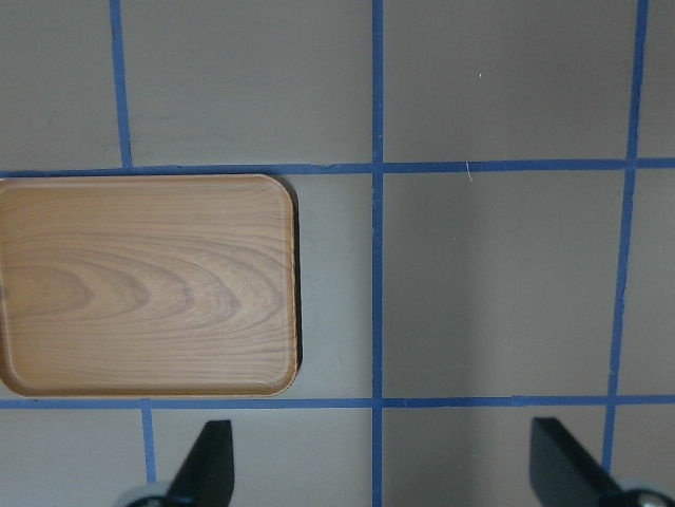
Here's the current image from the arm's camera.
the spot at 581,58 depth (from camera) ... 45cm
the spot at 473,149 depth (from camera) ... 47cm
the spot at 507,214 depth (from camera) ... 48cm
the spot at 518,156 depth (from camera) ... 47cm
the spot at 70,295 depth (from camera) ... 49cm
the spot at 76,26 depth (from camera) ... 46cm
